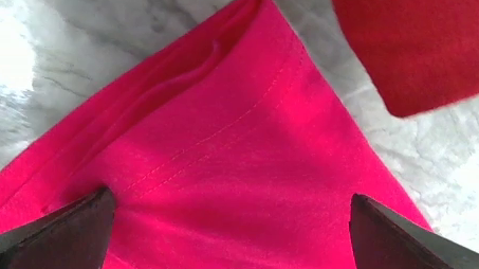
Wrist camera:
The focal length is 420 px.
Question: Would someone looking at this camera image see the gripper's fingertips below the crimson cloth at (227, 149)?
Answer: yes

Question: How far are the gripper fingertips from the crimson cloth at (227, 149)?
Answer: about 1.9 centimeters

